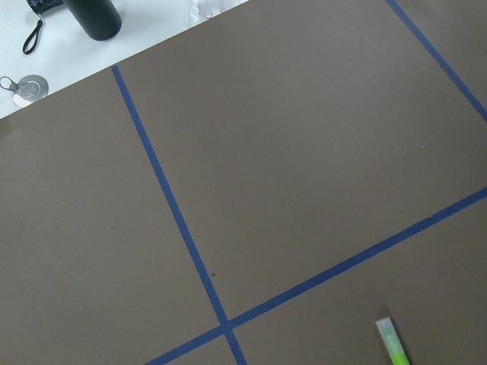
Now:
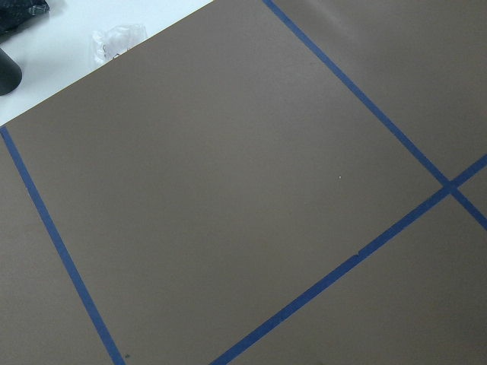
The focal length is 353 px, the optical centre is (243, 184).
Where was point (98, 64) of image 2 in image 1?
[194, 21]
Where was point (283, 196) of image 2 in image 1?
[366, 157]
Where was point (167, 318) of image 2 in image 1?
[250, 248]
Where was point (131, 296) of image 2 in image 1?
[220, 225]
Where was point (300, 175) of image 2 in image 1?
[385, 140]
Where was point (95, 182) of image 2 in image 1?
[194, 124]
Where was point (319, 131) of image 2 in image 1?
[407, 102]
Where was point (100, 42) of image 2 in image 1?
[195, 1]
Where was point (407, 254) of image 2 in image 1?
[479, 223]
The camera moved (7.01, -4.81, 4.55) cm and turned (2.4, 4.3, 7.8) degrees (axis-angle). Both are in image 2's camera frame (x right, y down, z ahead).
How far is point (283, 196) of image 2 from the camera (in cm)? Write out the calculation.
Same point in image 1: (366, 157)
Lens distortion: small
Without the rotation = (366, 157) rotated by (-2.4, -4.3, -7.8) degrees = (333, 158)
Shift in x = 333 - 283 = 50 px
Pixels from centre = 333 - 243 = 90 px
Depth = (focal length × move right - pixels from centre × move ahead) / shift = (353 × 7.01 - 90 × 4.55) / 50 = (2474.53 - 409.5) / 50 = 2065.03 / 50 = 41.3 cm
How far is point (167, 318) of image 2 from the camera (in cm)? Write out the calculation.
Same point in image 1: (250, 248)
Lens distortion: small
Without the rotation = (250, 248) rotated by (-2.4, -4.3, -7.8) degrees = (233, 264)
Shift in x = 233 - 167 = 66 px
Pixels from centre = 233 - 243 = -10 px
Depth = (focal length × move right - pixels from centre × move ahead) / shift = (353 × 7.01 - (-10) × 4.55) / 66 = (2474.53 - (-45.5)) / 66 = 2520.03 / 66 = 38.2 cm
